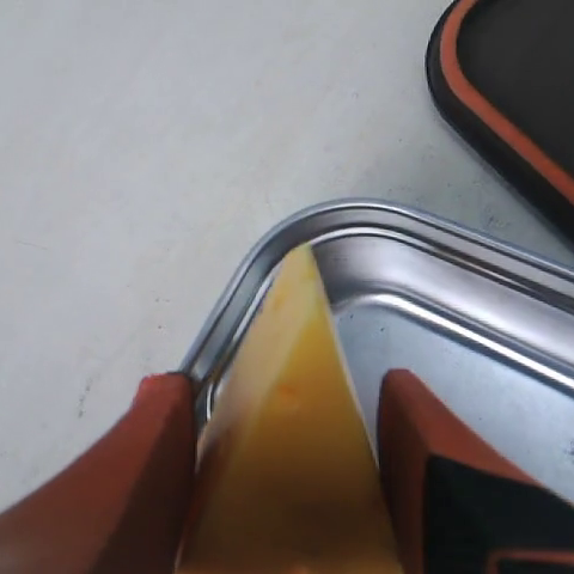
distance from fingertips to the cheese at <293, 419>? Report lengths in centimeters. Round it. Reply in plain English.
The separation between the fingertips and the cheese at <293, 419> measures 3 centimeters.
